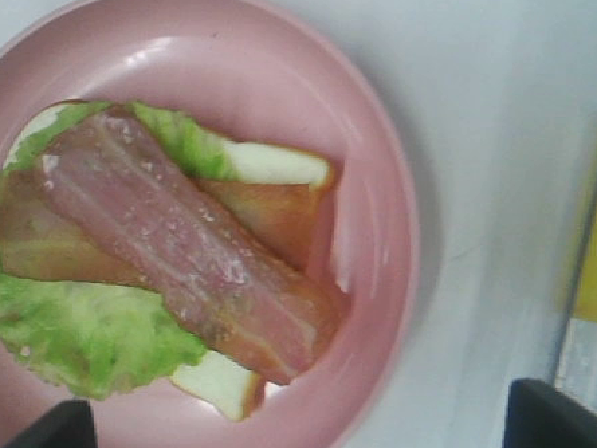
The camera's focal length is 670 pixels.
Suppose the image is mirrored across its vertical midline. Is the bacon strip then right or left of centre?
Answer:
right
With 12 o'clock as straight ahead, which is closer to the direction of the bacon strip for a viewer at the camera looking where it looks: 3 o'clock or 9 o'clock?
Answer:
9 o'clock
